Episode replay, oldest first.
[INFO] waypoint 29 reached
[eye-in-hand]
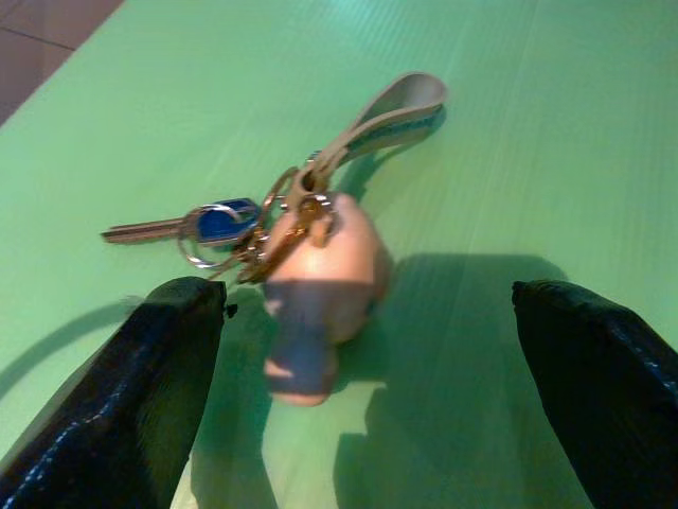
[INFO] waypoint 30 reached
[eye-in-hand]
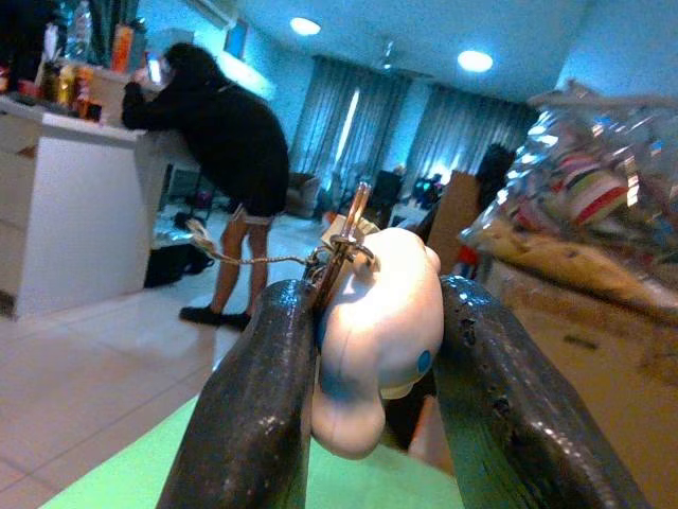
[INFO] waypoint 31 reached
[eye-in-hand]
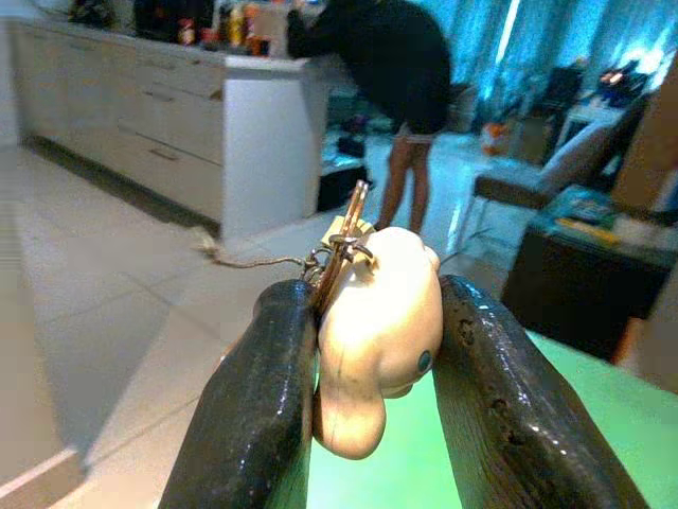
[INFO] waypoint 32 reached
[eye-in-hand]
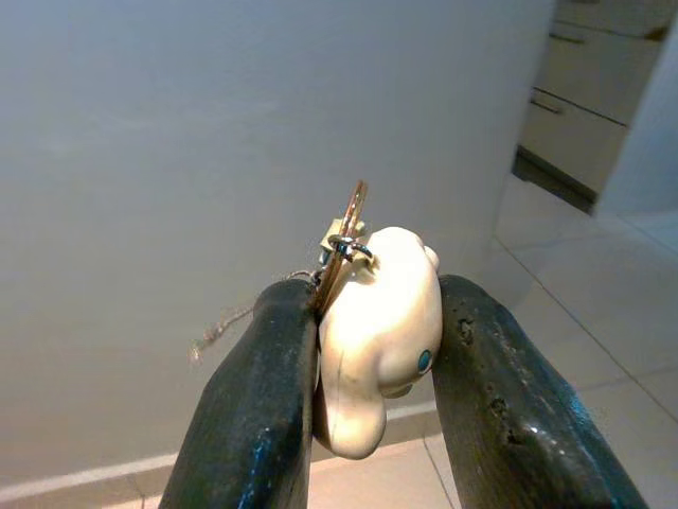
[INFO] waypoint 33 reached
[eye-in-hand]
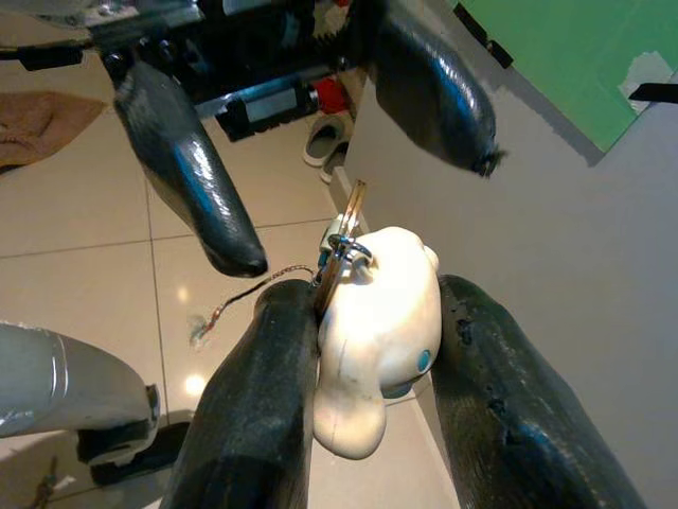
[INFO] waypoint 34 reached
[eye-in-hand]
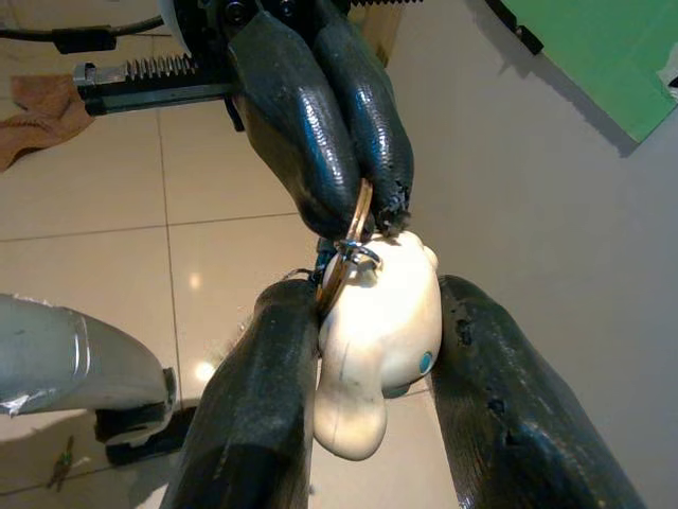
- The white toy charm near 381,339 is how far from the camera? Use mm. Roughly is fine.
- 74 millimeters
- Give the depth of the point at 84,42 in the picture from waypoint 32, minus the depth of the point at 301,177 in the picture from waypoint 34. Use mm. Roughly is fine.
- 329 millimeters
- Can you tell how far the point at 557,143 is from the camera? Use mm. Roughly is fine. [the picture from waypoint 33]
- 543 millimeters
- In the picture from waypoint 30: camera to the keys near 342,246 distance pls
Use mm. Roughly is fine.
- 83 millimeters
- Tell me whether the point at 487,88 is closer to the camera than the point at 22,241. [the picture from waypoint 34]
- Yes
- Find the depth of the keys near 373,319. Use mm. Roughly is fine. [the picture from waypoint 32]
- 73 millimeters
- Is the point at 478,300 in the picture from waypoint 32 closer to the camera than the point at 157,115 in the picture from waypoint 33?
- Yes
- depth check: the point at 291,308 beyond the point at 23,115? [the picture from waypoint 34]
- No
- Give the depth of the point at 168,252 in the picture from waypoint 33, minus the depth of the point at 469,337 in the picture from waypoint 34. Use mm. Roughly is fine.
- 1001 millimeters
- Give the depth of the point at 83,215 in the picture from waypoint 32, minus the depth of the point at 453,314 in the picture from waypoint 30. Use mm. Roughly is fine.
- 425 millimeters
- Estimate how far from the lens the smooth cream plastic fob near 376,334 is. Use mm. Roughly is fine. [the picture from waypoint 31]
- 74 millimeters
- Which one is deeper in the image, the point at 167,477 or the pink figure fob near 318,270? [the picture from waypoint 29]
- The pink figure fob near 318,270
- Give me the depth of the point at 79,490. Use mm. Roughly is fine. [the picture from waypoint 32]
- 769 millimeters
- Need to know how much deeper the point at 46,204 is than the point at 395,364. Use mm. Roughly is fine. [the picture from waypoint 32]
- 414 millimeters
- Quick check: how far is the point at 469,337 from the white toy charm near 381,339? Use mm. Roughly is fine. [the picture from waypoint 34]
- 15 millimeters
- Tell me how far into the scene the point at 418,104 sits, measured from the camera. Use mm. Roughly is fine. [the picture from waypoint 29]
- 142 millimeters
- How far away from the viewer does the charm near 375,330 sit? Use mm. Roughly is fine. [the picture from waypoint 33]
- 76 millimeters
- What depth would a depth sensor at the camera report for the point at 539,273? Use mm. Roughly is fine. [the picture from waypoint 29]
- 118 millimeters
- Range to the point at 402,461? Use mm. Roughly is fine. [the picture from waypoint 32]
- 851 millimeters
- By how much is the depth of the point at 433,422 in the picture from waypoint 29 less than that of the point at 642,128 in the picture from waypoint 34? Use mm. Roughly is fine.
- 359 millimeters
